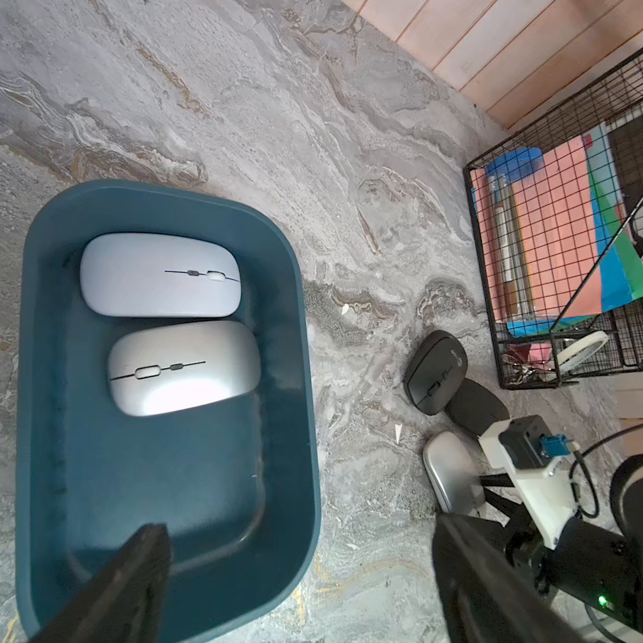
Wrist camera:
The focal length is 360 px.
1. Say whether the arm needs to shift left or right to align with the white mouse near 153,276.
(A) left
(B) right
A
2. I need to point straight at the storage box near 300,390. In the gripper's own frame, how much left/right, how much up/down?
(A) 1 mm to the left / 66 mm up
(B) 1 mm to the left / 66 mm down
B
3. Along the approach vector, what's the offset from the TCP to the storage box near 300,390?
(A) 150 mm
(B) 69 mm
A
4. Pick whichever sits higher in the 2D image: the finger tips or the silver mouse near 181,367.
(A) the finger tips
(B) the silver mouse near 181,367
B
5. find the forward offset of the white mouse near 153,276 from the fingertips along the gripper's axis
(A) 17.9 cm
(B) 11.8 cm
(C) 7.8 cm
A
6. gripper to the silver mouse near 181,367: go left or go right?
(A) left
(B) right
A
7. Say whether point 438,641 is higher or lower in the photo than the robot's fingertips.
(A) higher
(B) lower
B
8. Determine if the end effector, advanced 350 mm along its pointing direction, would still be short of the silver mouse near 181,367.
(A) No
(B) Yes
A
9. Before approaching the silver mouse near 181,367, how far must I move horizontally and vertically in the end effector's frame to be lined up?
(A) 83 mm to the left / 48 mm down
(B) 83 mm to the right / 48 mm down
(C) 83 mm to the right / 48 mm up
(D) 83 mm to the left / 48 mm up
A
